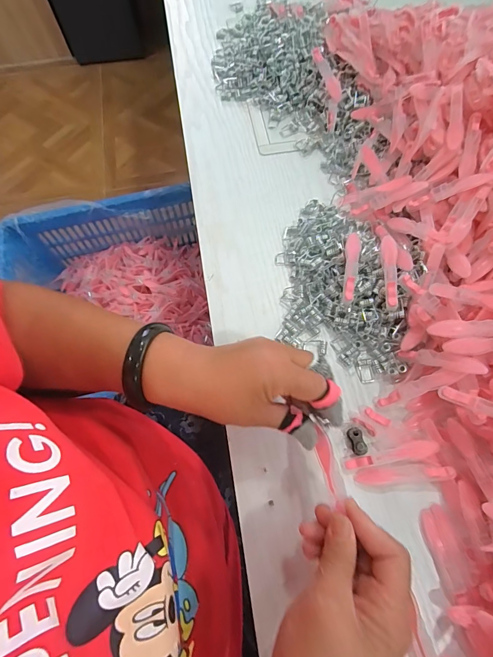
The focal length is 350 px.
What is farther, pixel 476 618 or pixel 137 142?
pixel 137 142

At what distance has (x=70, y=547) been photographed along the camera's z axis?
0.656 ft

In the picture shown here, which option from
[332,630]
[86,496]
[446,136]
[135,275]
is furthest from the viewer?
[135,275]

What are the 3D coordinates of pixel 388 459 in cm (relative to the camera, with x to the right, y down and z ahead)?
(12.2, 11.2, 30.0)

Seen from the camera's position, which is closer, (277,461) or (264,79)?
(277,461)

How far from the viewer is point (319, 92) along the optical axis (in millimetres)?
468

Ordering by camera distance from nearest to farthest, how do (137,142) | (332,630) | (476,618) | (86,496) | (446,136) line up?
(332,630), (86,496), (476,618), (446,136), (137,142)

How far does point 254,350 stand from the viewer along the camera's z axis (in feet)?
0.859

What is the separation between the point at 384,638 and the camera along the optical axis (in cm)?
18.8

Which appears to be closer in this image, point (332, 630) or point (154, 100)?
point (332, 630)

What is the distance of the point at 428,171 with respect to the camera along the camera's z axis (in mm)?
371

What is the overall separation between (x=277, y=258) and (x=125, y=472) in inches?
10.25

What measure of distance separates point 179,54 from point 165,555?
65.8 cm

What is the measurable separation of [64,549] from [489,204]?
0.445 metres

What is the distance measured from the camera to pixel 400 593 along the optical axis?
0.204 metres

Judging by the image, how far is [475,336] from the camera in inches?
11.32

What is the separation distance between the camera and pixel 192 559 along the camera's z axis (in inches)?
12.94

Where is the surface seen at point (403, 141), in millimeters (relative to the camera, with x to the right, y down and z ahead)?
(178, -212, 396)

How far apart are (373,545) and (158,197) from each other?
0.849 m

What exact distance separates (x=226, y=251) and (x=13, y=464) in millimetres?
284

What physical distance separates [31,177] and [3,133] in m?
0.295

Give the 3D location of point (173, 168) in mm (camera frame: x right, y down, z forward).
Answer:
(-318, -698, 1524)

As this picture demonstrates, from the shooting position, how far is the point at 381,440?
31.4 centimetres
